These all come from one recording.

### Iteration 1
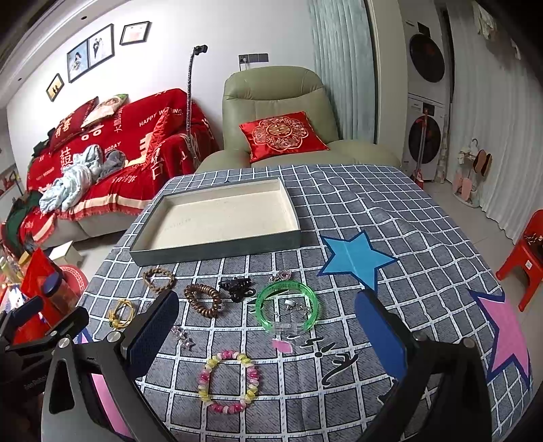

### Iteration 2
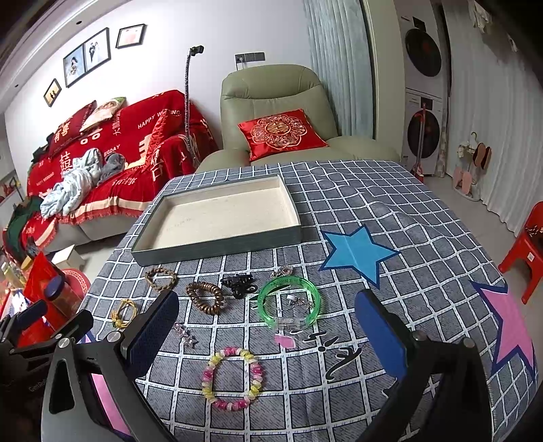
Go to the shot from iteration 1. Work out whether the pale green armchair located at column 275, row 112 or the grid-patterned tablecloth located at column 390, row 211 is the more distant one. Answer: the pale green armchair
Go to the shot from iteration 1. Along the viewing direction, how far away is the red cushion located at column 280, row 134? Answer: 1029 millimeters
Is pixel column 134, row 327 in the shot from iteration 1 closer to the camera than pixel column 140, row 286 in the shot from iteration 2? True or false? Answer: true
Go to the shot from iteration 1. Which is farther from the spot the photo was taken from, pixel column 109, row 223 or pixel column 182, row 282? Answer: pixel column 109, row 223
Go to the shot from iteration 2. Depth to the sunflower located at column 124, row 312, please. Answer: 248 millimeters
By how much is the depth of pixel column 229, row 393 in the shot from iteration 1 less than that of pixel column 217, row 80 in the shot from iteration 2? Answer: 1263 millimeters
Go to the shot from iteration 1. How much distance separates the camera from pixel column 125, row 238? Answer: 390 millimeters
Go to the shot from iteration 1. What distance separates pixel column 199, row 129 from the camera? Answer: 1345 millimeters
